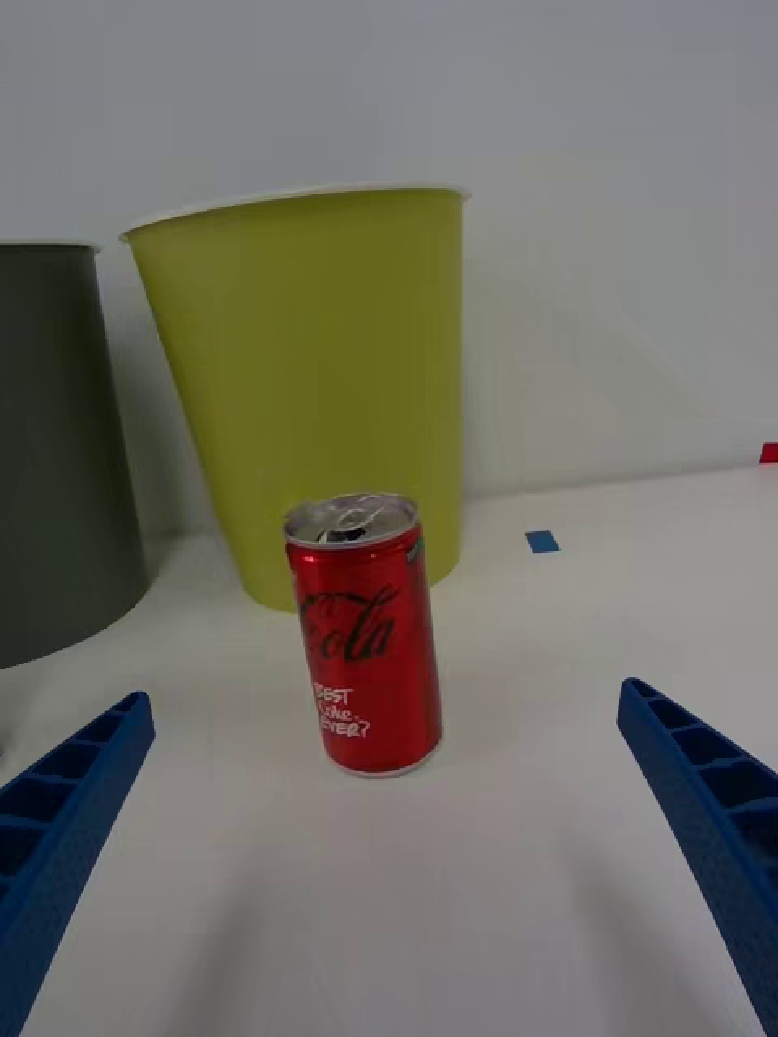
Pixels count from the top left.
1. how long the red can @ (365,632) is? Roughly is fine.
About 11 centimeters, I think.
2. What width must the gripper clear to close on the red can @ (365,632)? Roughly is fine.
Close to 5 centimeters.
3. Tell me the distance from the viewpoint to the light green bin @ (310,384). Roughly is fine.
Roughly 33 centimeters from the viewpoint.
